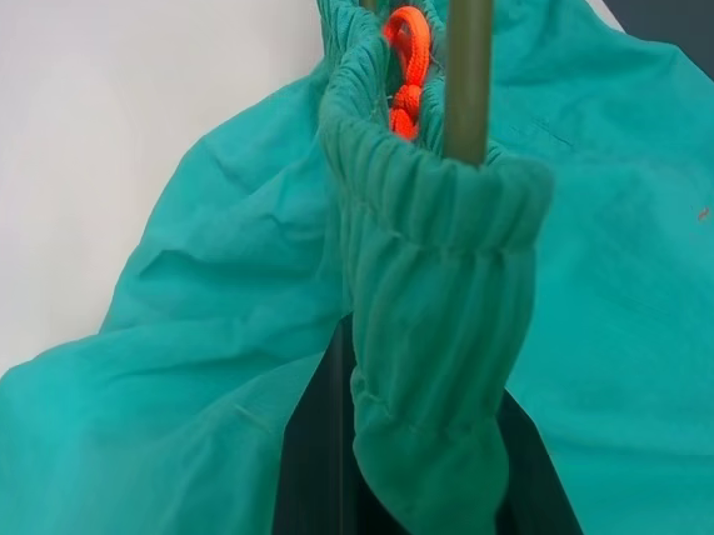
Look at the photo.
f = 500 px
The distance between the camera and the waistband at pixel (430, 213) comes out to five centimetres.
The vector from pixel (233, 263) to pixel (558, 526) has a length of eleven centimetres.
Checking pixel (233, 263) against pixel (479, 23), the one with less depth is pixel (479, 23).
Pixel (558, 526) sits six centimetres from the camera.
